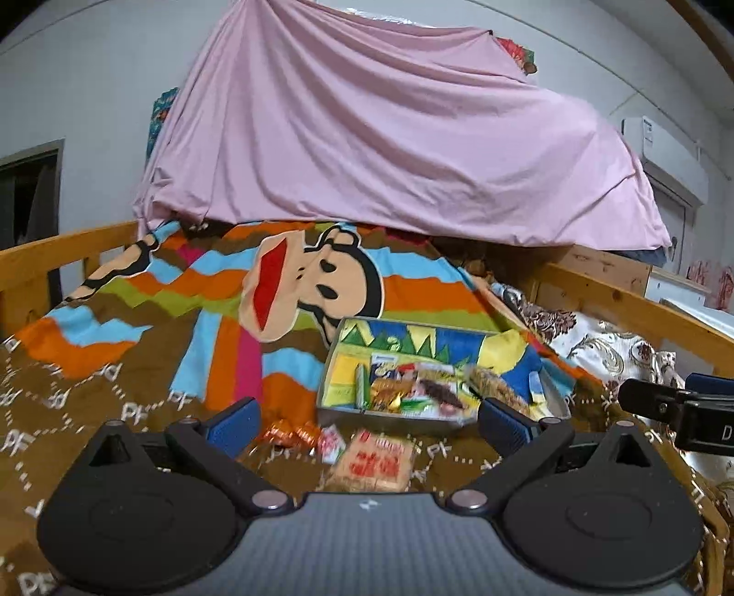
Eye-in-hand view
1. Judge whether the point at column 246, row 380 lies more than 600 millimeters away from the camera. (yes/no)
No.
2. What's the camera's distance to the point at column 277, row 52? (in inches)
Roughly 31.1 inches.
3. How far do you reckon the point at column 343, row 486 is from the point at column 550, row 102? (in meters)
Roughly 1.016 meters.
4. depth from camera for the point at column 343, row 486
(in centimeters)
Roughly 29.7 centimeters.
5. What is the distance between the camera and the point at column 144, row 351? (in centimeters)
Roughly 35.8 centimeters.
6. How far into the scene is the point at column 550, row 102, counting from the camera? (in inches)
Roughly 27.9 inches.
